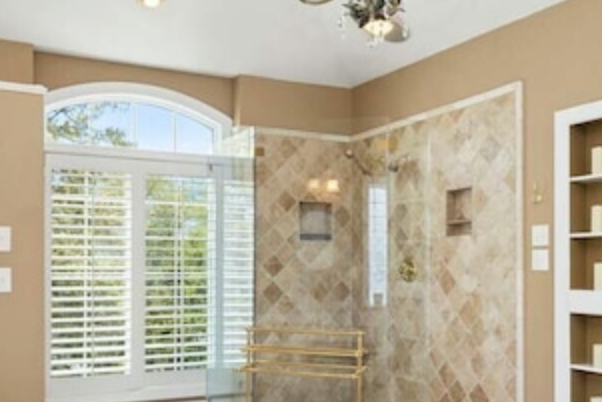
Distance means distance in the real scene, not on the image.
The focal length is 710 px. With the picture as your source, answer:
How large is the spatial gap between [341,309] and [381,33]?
2.82 m

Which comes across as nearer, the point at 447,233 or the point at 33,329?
the point at 33,329

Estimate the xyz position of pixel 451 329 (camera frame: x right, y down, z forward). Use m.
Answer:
(1.07, 0.92, 5.00)

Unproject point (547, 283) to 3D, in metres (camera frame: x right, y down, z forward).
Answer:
(1.49, 0.50, 4.30)

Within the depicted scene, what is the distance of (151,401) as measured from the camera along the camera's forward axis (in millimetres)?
5676

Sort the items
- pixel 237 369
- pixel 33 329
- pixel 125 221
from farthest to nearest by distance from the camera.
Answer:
pixel 125 221 → pixel 237 369 → pixel 33 329

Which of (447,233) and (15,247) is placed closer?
(15,247)

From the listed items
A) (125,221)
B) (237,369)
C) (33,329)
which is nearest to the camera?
(33,329)

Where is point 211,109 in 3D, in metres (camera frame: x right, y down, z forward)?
(-0.76, -0.76, 6.11)

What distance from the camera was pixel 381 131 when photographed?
5.31m

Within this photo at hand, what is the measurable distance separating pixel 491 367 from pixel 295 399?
1328 millimetres

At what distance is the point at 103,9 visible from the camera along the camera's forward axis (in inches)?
204

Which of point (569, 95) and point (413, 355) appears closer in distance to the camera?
point (569, 95)

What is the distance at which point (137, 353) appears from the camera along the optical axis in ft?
18.6

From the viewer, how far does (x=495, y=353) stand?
4602 mm

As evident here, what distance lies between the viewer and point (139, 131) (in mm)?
5930

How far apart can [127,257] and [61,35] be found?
1731 millimetres

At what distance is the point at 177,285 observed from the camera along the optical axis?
5873 mm

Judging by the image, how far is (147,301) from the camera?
5.74 metres

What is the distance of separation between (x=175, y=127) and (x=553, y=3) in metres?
3.11

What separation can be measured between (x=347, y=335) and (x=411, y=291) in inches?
26.4

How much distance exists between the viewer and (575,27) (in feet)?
14.1

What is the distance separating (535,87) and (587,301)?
137cm
